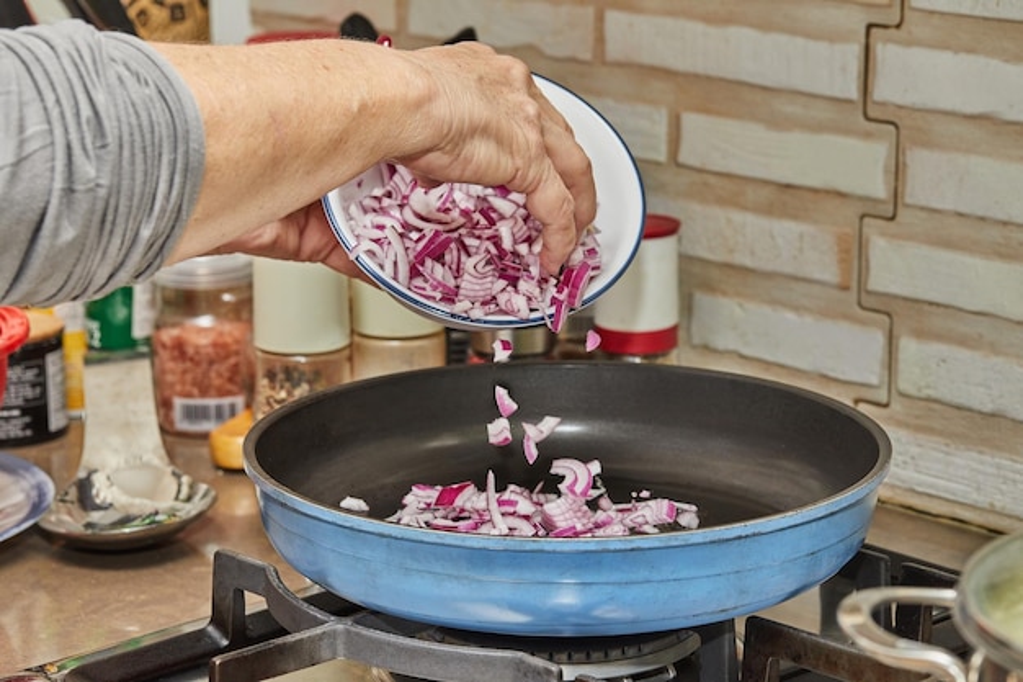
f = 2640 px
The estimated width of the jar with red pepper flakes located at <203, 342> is six centimetres.
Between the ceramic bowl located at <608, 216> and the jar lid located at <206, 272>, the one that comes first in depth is the ceramic bowl.
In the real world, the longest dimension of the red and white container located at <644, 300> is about eight centimetres.
